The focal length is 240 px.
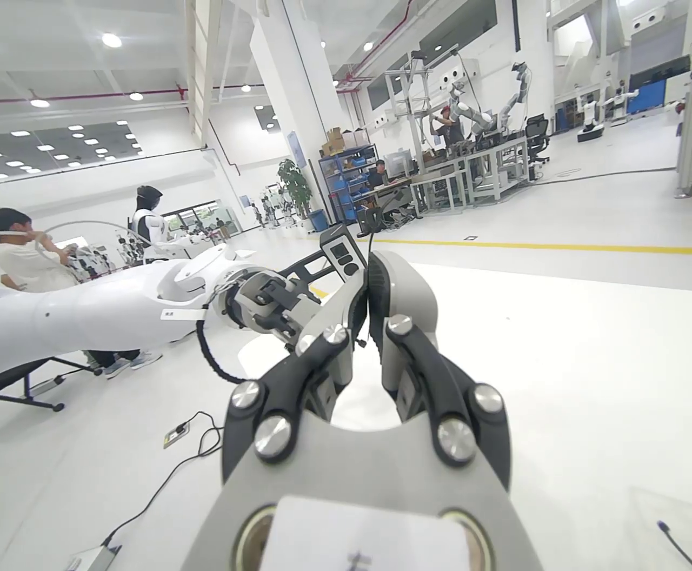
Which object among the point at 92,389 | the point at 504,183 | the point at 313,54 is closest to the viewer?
the point at 92,389

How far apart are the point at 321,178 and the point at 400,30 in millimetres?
4429

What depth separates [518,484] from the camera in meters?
0.243

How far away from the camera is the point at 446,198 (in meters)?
4.226

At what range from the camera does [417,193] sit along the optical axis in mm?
4370

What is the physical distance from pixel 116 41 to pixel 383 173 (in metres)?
5.559

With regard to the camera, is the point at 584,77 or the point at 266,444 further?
the point at 584,77

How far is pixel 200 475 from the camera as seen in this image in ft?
3.558

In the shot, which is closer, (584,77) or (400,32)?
(584,77)

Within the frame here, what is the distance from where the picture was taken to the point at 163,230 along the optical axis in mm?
2388

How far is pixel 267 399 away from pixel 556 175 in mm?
5170

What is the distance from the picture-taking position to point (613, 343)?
35.1cm

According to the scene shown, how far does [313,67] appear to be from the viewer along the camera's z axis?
4.489 m

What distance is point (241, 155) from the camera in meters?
6.767

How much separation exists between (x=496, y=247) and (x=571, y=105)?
5.366m

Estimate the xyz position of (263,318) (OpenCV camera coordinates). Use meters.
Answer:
(-0.081, 0.040, 0.187)

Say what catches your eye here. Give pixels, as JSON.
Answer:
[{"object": "zip tie", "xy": [370, 246]}]

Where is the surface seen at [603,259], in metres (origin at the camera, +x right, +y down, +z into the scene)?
(1.653, -0.053, 1.687)
